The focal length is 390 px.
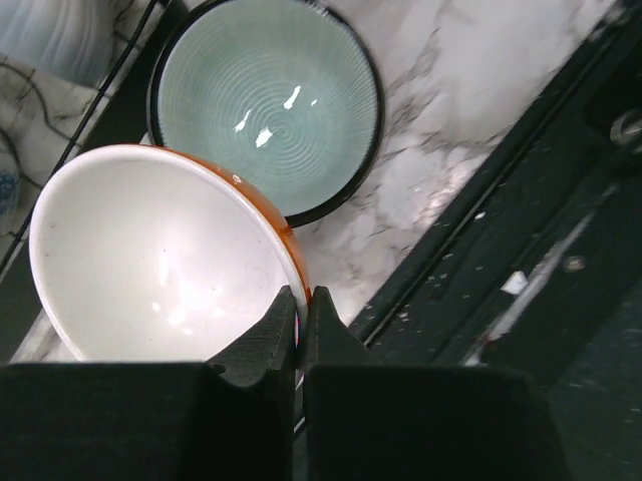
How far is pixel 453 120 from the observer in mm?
269

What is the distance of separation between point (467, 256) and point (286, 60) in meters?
0.175

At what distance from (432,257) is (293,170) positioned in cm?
11.6

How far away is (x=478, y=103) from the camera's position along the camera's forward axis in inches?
10.54

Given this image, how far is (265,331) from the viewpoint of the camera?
99 millimetres

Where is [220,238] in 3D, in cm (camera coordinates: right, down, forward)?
(-4.4, -0.3, 16.6)

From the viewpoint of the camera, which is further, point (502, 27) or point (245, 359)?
point (502, 27)

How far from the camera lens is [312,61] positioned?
21.2cm

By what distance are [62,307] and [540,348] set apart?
0.963 feet

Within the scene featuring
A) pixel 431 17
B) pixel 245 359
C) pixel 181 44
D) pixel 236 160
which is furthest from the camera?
pixel 431 17

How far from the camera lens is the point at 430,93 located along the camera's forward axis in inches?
10.50

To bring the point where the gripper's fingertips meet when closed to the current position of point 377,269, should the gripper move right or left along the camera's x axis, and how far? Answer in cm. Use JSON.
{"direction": "right", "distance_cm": 4.4}

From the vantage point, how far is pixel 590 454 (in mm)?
288

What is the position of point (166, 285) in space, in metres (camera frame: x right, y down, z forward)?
(-0.072, 0.018, 0.178)

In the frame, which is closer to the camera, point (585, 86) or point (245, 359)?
point (245, 359)

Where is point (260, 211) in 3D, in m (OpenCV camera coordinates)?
(-0.020, -0.011, 0.125)

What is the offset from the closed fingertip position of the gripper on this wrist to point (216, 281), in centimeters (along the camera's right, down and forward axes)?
(-4.1, -0.3, 2.6)

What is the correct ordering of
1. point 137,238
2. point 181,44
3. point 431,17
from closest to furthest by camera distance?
point 137,238, point 181,44, point 431,17

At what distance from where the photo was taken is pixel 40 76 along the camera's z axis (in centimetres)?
25.5

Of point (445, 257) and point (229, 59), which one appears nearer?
point (229, 59)

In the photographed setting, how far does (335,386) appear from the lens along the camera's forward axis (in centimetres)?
3.3

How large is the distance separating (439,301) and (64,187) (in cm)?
23.2

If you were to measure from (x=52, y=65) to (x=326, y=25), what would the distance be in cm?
13.3

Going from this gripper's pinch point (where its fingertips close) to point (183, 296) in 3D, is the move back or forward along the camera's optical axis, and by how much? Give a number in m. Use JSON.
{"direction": "forward", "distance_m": 0.030}

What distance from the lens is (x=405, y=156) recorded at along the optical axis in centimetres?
27.0

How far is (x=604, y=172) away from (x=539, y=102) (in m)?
0.067

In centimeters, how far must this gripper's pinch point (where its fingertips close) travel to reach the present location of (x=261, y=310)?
3.1
